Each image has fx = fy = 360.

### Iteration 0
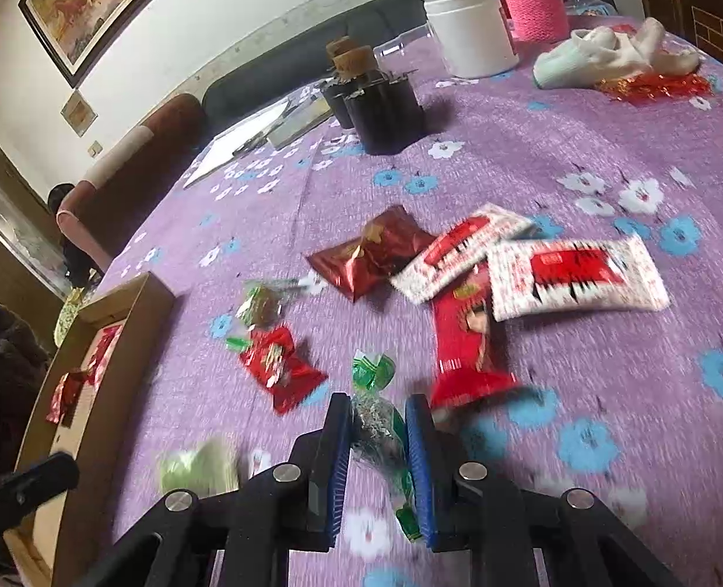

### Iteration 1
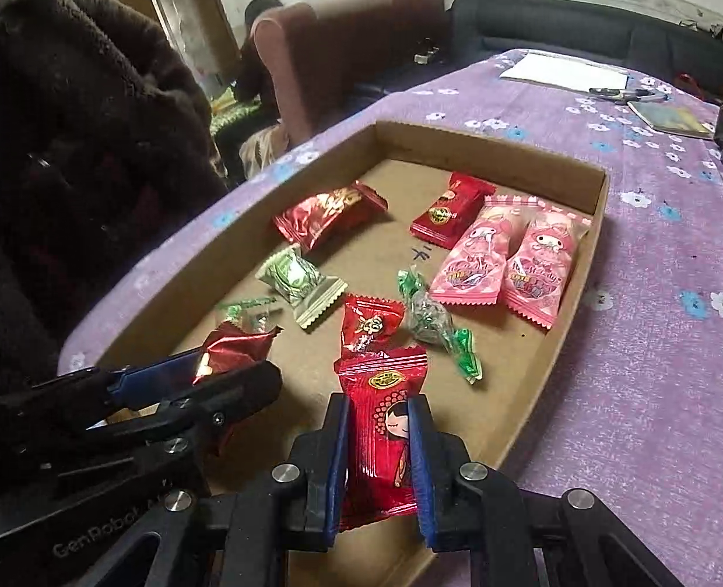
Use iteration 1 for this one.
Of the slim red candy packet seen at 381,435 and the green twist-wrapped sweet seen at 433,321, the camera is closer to the slim red candy packet.
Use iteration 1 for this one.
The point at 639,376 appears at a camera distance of 13.4 centimeters.
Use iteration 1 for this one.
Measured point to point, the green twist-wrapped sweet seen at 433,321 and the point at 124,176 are 39.5 centimeters apart.
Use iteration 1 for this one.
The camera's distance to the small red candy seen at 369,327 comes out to 16.8 centimeters.
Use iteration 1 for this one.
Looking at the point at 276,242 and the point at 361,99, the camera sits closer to the point at 276,242.
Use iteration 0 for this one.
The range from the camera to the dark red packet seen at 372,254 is 17.7 centimeters.
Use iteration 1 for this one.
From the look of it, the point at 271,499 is 6.4 centimeters from the camera.
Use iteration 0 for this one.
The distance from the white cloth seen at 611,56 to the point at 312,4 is 154.8 centimeters.
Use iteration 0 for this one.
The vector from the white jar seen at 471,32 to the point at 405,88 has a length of 13.3 centimeters.
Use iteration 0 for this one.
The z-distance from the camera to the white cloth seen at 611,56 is 18.0 centimeters.
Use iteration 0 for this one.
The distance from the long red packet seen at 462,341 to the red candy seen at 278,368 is 8.7 centimeters.
